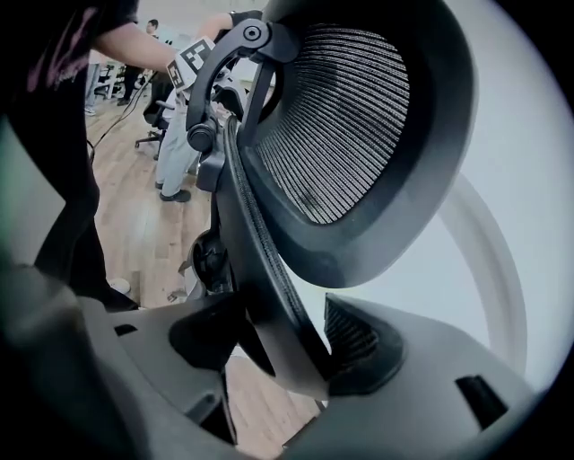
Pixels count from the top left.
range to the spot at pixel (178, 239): 92 centimetres
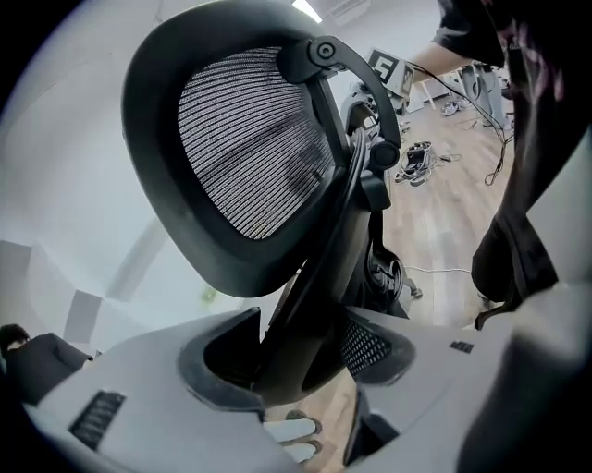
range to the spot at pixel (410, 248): 95 centimetres
